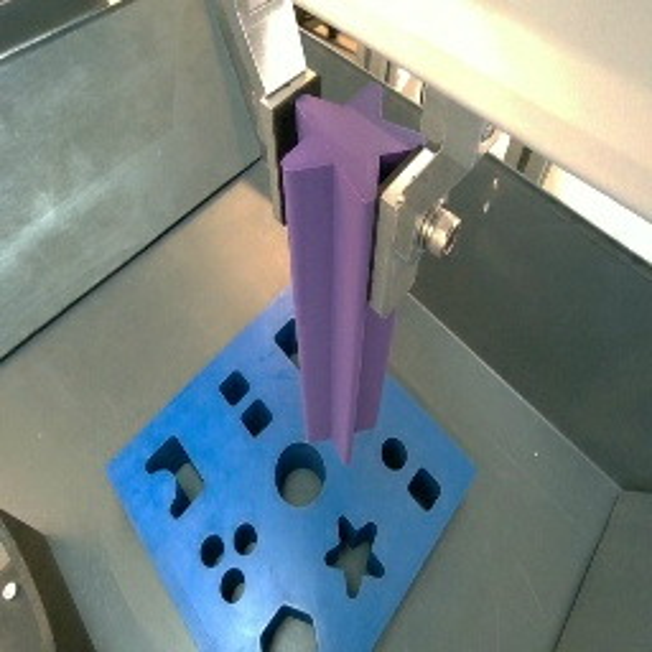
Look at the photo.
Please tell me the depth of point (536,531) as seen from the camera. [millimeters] Around 365 millimeters.
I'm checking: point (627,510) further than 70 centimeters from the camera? No.
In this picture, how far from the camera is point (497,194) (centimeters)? 35.0 centimeters or so.
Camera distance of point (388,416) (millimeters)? Roughly 361 millimeters from the viewpoint.
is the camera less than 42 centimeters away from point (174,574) Yes.
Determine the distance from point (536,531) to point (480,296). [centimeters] Around 17.5 centimeters.
